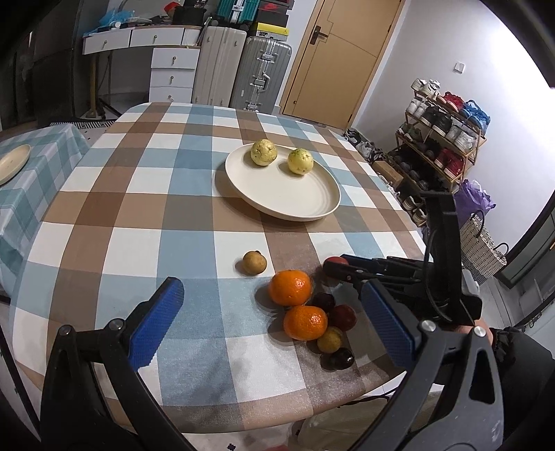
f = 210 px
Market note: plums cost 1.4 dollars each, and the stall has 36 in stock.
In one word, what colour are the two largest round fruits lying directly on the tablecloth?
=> Orange
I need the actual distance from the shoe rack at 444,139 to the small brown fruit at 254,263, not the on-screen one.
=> 165.3 centimetres
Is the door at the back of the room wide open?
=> No, the door is closed.
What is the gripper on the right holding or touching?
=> a small dark red fruit
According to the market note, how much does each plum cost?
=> 1.4 dollars
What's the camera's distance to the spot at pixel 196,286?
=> 19.4 centimetres
